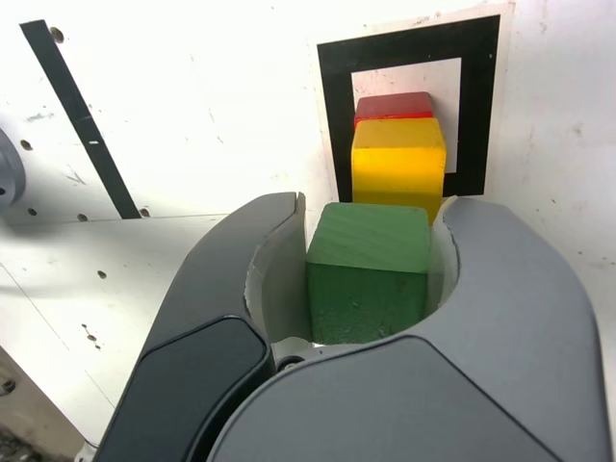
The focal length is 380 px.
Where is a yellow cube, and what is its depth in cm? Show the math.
Position in the image: (398, 156)
Edges: (351, 161), (444, 171)
Apparent size = √((444 − 351)² + (171 − 161)²) = 94 px
Actual size ≈ 3.9 cm
Distance = focal length × actual size ÷ apparent size = 380 × 3.9 ÷ 94 = 15.8 cm
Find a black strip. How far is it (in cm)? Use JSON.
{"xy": [37, 34], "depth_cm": 24.3}
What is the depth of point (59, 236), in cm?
34.8
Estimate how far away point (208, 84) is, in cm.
24.1
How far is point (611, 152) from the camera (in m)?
0.220
